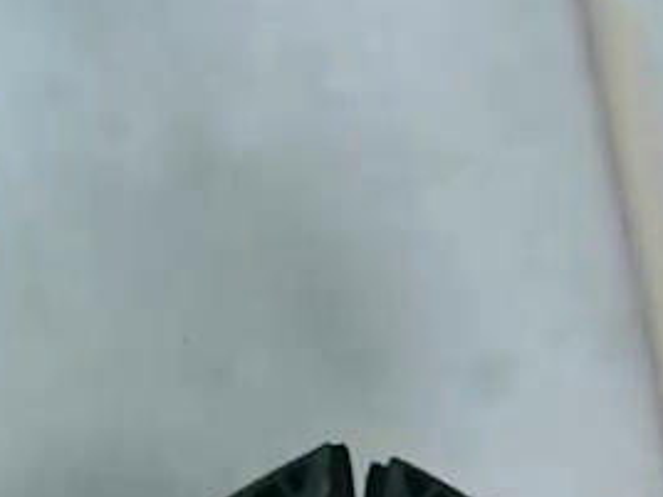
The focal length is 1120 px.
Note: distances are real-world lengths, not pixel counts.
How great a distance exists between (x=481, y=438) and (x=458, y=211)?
0.109ft

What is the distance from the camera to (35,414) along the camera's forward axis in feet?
0.50

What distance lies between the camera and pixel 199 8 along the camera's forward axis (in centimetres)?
16.8

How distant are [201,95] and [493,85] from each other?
4.3 centimetres

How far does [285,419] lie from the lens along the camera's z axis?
0.507 feet

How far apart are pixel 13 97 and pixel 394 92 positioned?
54 mm

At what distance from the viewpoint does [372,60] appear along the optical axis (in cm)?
16.8

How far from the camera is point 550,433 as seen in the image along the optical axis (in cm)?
15.7

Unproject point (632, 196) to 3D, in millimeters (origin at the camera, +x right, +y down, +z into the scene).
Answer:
(44, -8, 165)

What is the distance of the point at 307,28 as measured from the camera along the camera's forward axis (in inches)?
6.62

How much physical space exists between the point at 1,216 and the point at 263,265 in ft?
0.12

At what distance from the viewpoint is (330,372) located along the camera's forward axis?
0.16m

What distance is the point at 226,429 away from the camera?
6.06 inches

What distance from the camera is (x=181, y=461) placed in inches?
6.01

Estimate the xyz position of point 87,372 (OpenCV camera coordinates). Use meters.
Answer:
(-0.033, 0.017, 0.155)

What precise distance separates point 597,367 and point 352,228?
41 mm

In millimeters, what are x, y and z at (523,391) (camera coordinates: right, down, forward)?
(27, 20, 158)

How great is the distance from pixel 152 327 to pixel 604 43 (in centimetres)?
8.0
